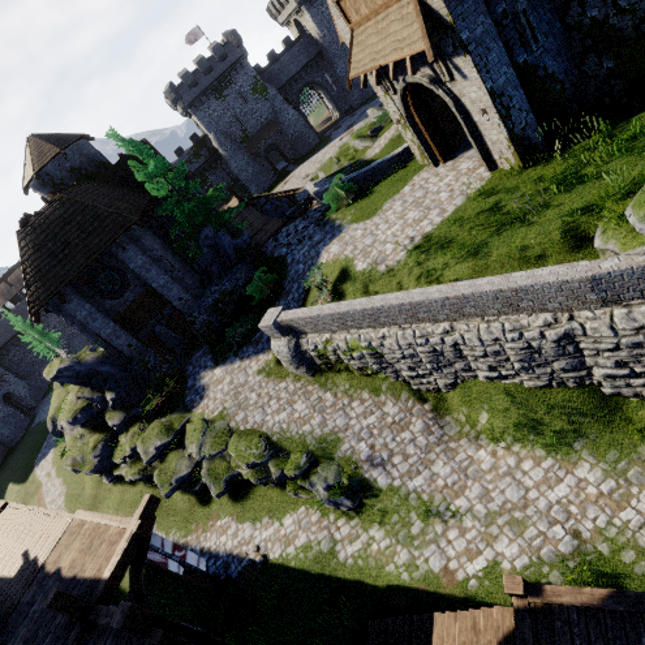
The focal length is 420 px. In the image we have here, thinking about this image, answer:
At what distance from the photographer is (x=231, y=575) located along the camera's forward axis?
15838 millimetres

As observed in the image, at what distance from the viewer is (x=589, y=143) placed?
37.8 ft

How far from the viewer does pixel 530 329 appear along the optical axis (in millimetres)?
10558

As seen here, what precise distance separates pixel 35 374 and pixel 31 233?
5032 centimetres

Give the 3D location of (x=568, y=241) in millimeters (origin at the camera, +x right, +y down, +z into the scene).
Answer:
(6082, -2018, 10184)

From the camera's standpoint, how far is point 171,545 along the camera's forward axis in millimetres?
11630

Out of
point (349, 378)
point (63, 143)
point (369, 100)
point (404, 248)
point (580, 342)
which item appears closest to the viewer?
point (580, 342)

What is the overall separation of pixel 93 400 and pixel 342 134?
41437 millimetres

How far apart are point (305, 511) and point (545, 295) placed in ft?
35.9

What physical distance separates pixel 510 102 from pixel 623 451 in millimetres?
9839

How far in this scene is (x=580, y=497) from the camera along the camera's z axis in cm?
1052

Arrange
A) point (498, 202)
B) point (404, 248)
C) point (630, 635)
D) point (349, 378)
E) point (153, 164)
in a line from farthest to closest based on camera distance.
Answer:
point (153, 164) → point (349, 378) → point (404, 248) → point (498, 202) → point (630, 635)

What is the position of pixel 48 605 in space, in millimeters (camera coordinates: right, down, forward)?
(-5511, 5663, 8765)

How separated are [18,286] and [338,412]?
58480 millimetres

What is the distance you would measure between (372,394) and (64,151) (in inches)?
1088

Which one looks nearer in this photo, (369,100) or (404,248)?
(404,248)

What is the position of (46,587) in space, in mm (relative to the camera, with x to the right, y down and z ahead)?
(-7157, 6813, 11248)

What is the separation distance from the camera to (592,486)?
10492mm

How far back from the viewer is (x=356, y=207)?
19.7 meters

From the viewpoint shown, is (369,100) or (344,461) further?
(369,100)

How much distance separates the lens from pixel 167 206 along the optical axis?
22.7 metres

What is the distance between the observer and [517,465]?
11813mm

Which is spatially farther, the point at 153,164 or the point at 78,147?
the point at 78,147
